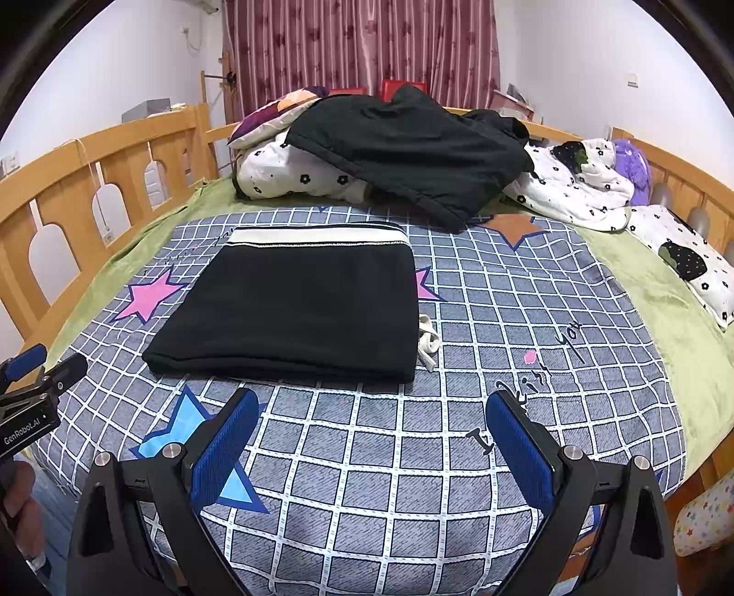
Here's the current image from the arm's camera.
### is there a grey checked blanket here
yep

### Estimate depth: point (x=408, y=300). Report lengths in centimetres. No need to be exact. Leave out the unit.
31

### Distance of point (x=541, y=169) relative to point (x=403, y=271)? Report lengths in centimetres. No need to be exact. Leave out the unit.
85

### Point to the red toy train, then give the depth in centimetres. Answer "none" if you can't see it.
none

